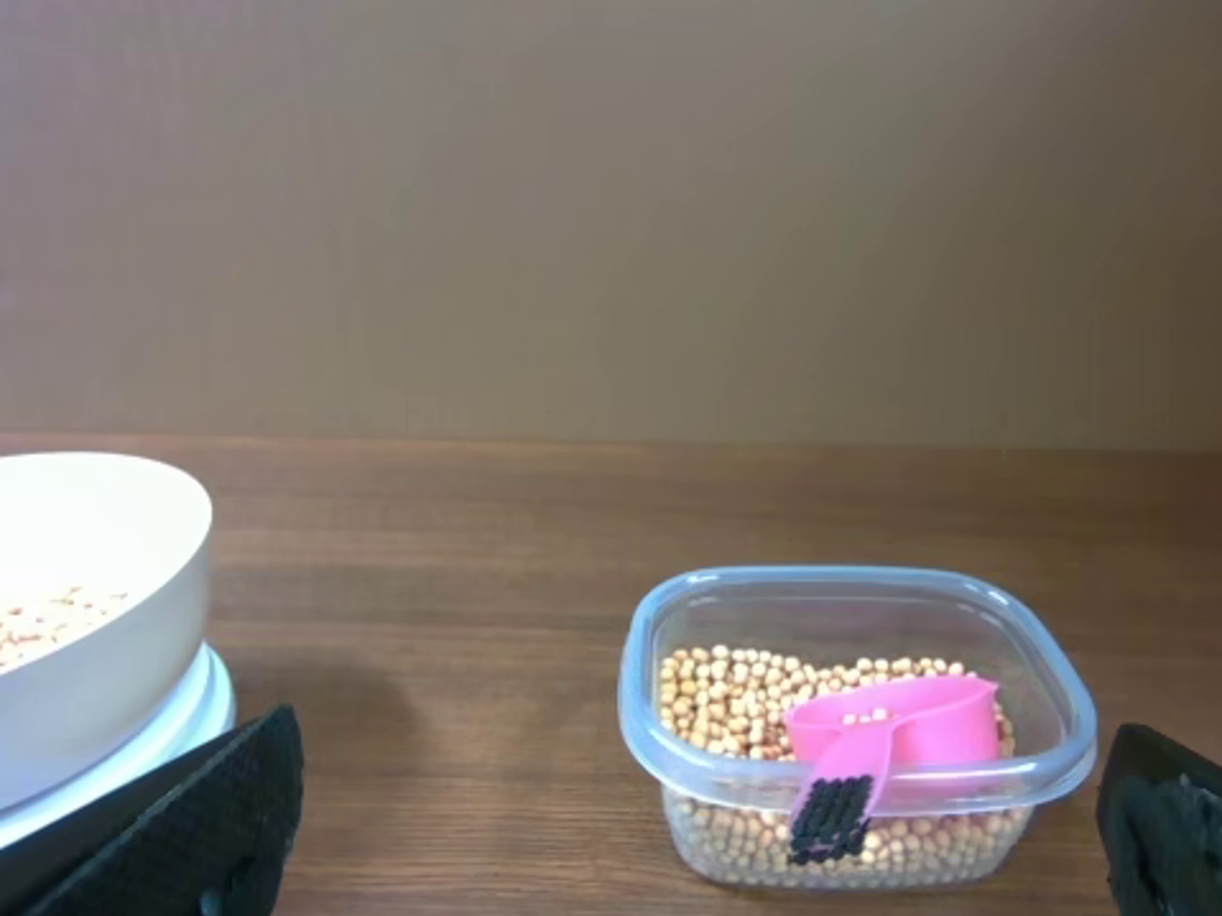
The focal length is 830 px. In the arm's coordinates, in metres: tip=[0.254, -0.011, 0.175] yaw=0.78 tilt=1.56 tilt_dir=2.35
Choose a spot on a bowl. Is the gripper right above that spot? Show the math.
Bowl: pixel (44, 521)
Where the gripper would land: below the picture
Error right in the picture ≈ -0.278 m
Error up in the picture ≈ 0.230 m
Picture right, in the arm's axes = (cos(yaw), sin(yaw)) = (cos(0.78), sin(0.78)) = (0.711, 0.703)
Picture up, in the arm's axes = (-sin(yaw), cos(yaw)) = (-0.703, 0.711)
Move = error right * picture right + error up * picture up = -0.278 * (0.711, 0.703) + 0.230 * (-0.703, 0.711) = (-0.359, -0.032) m
Goal = tip + move = (0.254, -0.011) + (-0.359, -0.032) = (-0.105, -0.043) m
Distance to move = sqrt((-0.359)^2 + (-0.032)^2) = 0.360 m
Lined up (within 0.02 m)? 0.360 >= 0.02, so no
